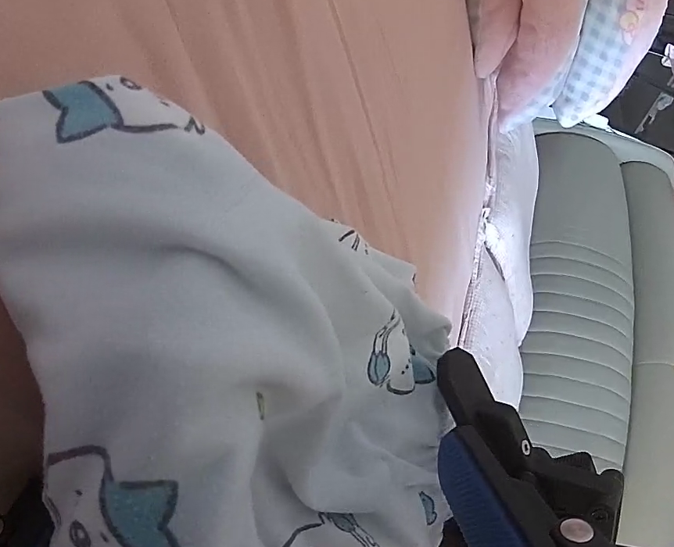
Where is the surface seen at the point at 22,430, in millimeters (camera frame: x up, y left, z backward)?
(-27, 54, -67)

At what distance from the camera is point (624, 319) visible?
3.504ft

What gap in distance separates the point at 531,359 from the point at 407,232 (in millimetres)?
886

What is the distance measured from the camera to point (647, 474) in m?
0.88

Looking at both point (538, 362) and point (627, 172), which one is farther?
point (627, 172)

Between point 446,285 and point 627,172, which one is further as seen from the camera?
point 627,172

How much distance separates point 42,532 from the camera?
0.06 m

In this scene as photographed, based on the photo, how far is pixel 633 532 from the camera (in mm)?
818

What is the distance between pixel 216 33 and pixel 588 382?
3.594ft

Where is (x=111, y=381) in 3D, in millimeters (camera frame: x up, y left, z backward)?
(-14, 29, -56)

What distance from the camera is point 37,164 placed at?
55 mm

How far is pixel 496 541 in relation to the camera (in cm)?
7.9

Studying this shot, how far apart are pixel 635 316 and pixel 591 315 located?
0.622 feet

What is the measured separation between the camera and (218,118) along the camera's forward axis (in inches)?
4.25

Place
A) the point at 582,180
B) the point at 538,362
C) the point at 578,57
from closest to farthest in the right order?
the point at 578,57 < the point at 538,362 < the point at 582,180

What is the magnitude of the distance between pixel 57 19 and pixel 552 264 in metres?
1.27

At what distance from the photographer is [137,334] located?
58 mm
